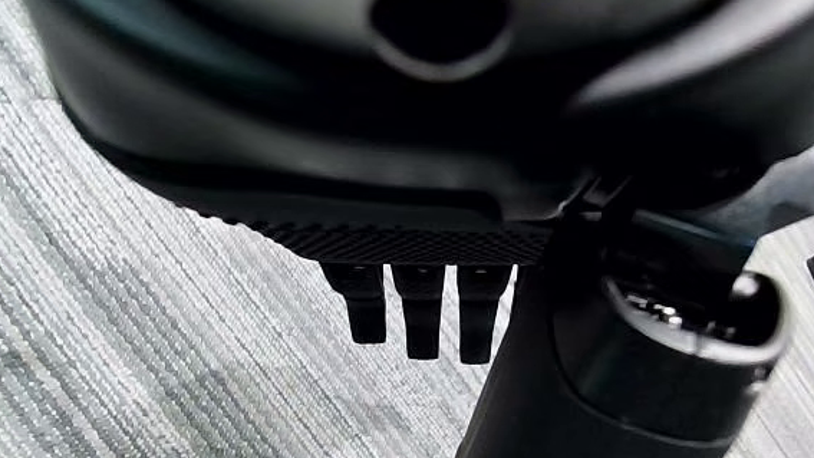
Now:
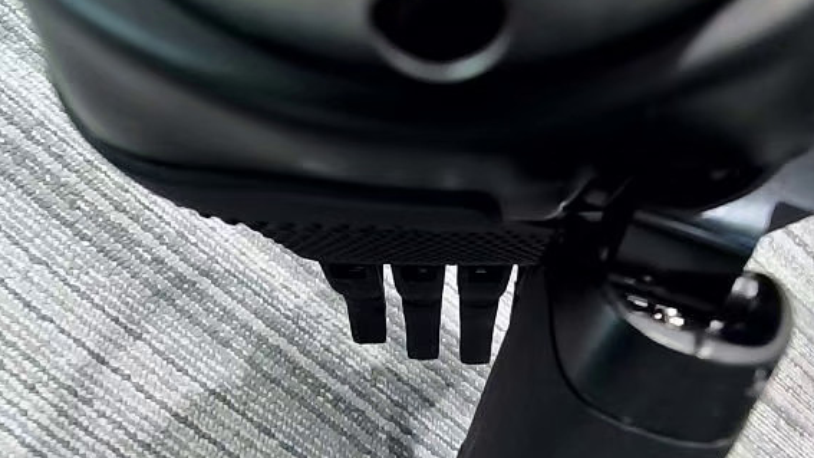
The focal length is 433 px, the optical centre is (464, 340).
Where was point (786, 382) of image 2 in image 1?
out of view
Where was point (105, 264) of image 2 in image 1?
out of view
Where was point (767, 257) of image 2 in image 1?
hidden
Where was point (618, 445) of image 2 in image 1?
on the gripper
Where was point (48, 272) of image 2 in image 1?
out of view
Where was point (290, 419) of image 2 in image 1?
out of view
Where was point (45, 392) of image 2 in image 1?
out of view
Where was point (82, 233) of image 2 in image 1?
out of view
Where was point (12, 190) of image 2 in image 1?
out of view
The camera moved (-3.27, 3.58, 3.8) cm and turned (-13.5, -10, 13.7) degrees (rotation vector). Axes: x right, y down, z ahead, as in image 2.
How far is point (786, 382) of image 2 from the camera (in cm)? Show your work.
Same point in image 1: out of view, so can't triangulate
Depth by eye: about 29.0 cm
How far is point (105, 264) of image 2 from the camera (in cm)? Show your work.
Same point in image 1: out of view, so can't triangulate
Depth by eye: about 17.7 cm
